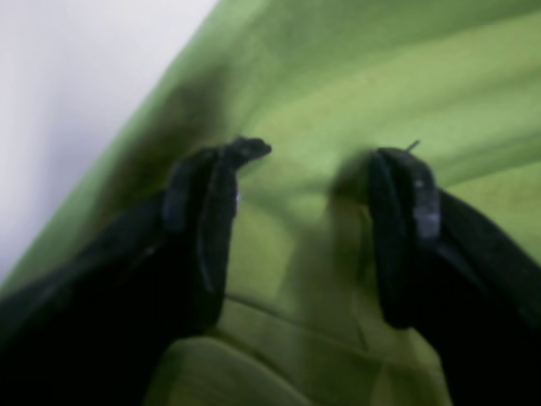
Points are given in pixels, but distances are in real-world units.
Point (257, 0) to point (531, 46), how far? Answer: 8.3 centimeters
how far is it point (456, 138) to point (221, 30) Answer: 7.3 centimeters
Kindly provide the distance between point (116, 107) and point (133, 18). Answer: 2.8 centimeters
